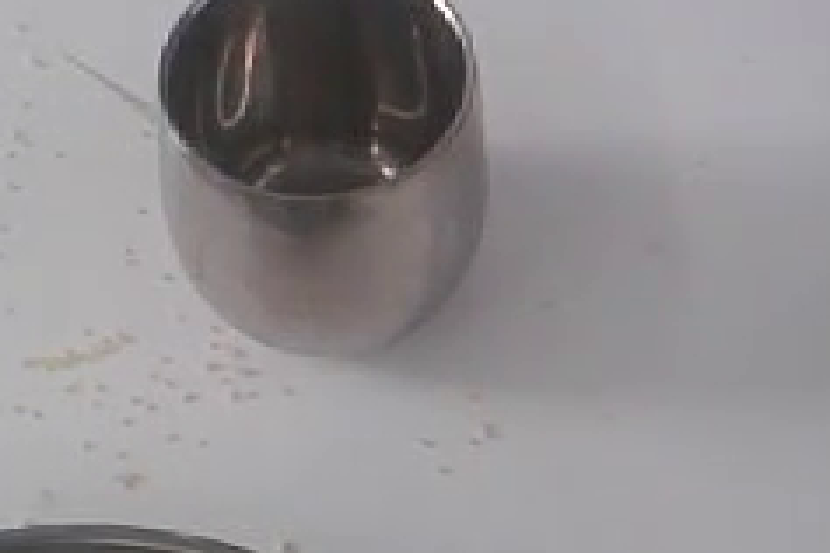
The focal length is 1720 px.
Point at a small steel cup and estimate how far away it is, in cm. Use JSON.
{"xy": [316, 75], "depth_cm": 40.6}
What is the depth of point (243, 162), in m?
0.42
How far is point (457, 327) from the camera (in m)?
0.42
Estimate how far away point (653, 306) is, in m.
0.42
